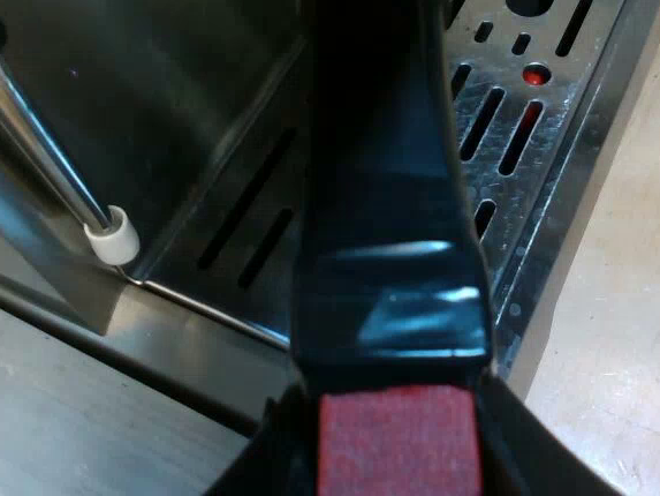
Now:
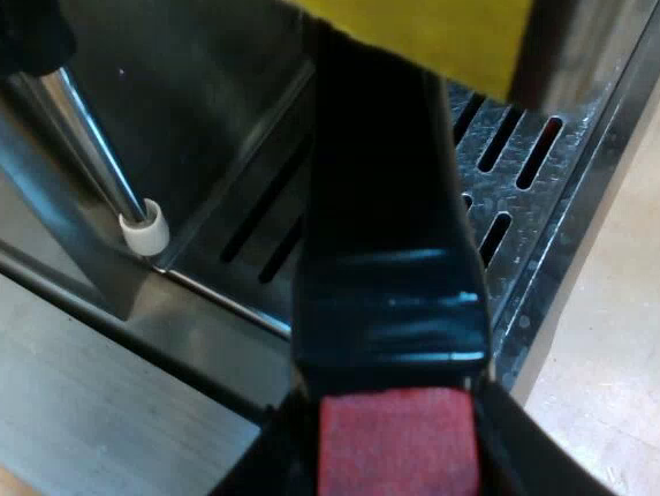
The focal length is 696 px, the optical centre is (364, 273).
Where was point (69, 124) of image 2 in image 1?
[14, 122]
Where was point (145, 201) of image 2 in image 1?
[110, 207]
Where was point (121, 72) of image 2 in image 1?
[73, 73]
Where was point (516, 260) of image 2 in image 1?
[503, 247]
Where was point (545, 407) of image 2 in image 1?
[548, 400]
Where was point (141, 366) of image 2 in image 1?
[120, 381]
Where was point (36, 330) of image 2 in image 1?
[12, 351]
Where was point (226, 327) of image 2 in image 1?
[206, 335]
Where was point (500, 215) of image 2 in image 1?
[484, 202]
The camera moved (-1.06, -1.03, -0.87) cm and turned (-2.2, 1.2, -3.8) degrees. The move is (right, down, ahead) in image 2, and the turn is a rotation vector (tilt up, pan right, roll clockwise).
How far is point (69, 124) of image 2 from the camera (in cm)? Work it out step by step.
In image 1: (14, 122)
Lens distortion: small
Corrected for the turn = (14, 122) rotated by (2.2, -1.2, 3.8) degrees = (4, 68)
Shift in x = 4 − 69 = -65 px
Pixels from centre = 4 − 364 = -360 px
Depth = (focal length × move right − pixels from centre × move ahead) ÷ shift = (696 × (-1.06) − (-360) × (-0.87)) ÷ (-65) = (-737.76 − 313.2) ÷ (-65) = -1050.96 ÷ (-65) = 16.2 cm
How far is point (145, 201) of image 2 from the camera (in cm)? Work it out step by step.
In image 1: (110, 207)
Lens distortion: small
Corrected for the turn = (110, 207) rotated by (2.2, -1.2, 3.8) degrees = (98, 162)
Shift in x = 98 − 145 = -47 px
Pixels from centre = 98 − 364 = -266 px
Depth = (focal length × move right − pixels from centre × move ahead) ÷ shift = (696 × (-1.06) − (-266) × (-0.87)) ÷ (-47) = (-737.76 − 231.42) ÷ (-47) = -969.18 ÷ (-47) = 20.6 cm
